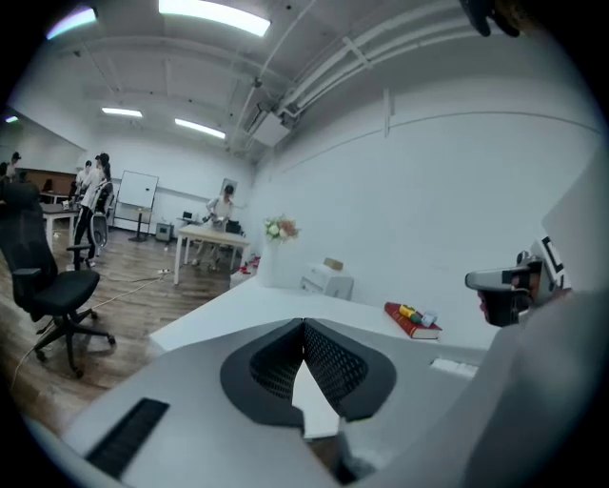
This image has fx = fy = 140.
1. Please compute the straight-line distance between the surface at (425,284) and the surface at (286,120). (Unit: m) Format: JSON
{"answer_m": 3.13}
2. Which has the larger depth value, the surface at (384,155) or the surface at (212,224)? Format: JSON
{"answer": "surface at (212,224)"}
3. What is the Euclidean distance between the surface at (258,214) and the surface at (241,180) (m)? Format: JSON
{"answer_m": 2.13}
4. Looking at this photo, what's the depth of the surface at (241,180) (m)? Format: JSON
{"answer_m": 4.52}
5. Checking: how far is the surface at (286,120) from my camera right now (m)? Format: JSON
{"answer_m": 2.18}
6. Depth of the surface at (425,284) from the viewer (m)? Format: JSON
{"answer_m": 0.69}
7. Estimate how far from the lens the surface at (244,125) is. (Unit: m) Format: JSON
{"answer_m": 2.58}
